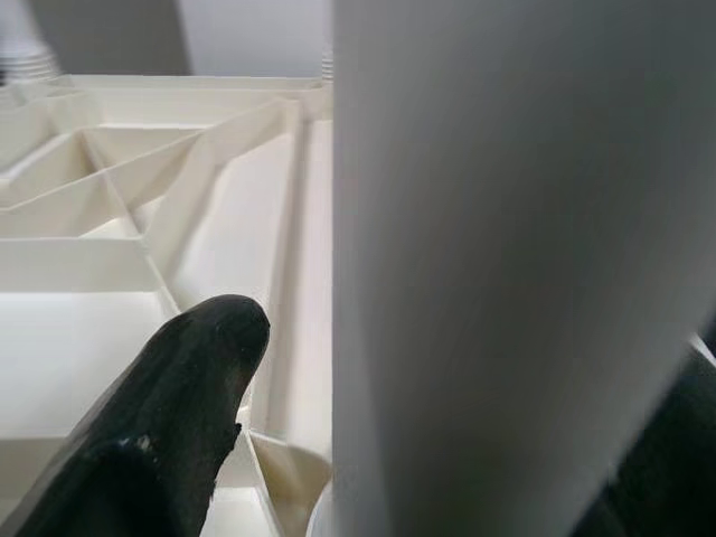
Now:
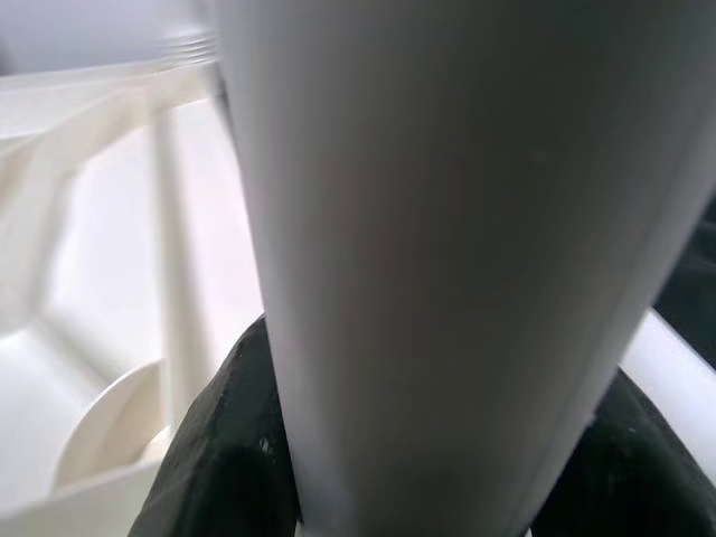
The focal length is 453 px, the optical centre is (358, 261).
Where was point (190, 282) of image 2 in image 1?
[293, 286]
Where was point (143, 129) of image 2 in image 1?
[286, 138]
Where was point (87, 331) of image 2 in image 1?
hidden
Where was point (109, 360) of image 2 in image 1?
hidden
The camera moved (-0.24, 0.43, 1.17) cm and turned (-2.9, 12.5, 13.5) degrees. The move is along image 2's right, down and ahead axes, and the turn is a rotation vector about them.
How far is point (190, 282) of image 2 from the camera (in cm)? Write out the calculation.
Same point in image 1: (293, 286)
Lens distortion: small
Corrected for the turn = (293, 286) rotated by (2.9, -12.5, -13.5) degrees = (194, 291)
Shift in y = 291 - 282 = 9 px, too small to triangulate
Depth: about 19.0 cm
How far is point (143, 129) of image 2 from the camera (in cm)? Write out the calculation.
Same point in image 1: (286, 138)
Lens distortion: small
Corrected for the turn = (286, 138) rotated by (2.9, -12.5, -13.5) degrees = (145, 138)
Shift in y = 138 - 129 = 9 px, too small to triangulate
Depth: about 39.3 cm
